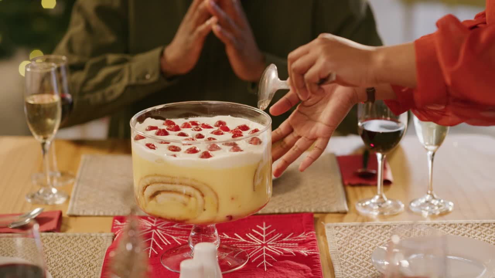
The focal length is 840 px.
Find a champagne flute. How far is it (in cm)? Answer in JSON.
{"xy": [43, 121], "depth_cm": 141.0}
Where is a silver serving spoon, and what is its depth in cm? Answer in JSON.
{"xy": [277, 84], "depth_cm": 120.3}
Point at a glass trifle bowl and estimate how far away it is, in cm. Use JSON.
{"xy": [201, 170], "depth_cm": 108.9}
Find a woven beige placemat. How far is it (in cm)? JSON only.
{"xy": [287, 195], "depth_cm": 138.5}
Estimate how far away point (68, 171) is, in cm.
153.3
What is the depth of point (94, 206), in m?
1.346
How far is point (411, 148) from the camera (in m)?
1.603
